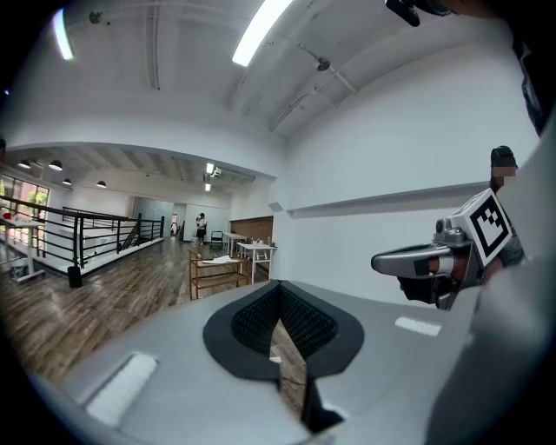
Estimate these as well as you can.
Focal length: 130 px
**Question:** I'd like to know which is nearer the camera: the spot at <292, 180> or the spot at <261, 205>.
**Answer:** the spot at <292, 180>

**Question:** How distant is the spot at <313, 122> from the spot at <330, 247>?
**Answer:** 2.18 metres

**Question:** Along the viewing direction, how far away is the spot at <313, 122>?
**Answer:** 2.03 metres

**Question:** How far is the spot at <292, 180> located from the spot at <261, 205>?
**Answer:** 1.46 metres

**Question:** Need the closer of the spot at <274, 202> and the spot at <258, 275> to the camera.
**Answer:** the spot at <274, 202>

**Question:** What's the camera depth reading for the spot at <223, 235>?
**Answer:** 6.21 metres

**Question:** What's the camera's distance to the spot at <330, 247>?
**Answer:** 1.72 metres

